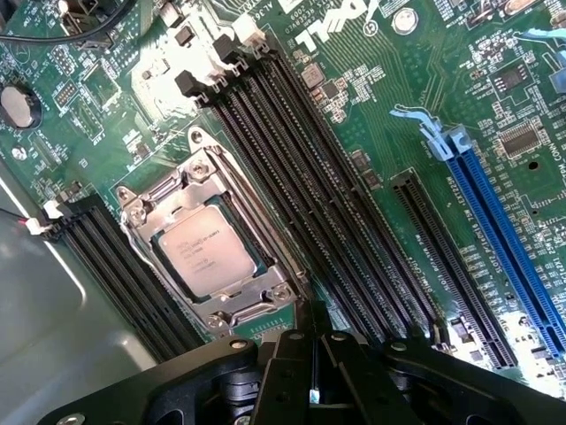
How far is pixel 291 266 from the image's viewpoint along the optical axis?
0.164m

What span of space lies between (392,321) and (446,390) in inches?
2.77

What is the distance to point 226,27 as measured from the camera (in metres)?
0.137

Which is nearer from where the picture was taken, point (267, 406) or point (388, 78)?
point (267, 406)

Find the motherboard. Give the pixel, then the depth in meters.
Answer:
[371,115], 0.133 meters

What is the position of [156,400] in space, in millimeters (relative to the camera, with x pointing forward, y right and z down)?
(80, -29, 42)

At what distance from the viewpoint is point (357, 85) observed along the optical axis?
5.13 inches

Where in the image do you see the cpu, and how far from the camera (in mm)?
[209,250], 168 mm

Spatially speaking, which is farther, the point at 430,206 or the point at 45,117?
the point at 45,117

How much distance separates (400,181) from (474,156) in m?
0.025

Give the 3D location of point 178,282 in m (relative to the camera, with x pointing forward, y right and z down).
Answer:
(0.187, -0.056, 0.035)

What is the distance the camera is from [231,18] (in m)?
0.135

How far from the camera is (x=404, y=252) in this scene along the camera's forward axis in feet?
0.485

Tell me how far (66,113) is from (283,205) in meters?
0.123

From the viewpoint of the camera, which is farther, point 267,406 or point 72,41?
point 72,41

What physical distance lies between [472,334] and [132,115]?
0.606 feet

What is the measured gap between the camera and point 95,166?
0.599 ft

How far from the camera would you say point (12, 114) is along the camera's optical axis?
180 mm

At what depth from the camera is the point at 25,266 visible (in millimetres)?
190
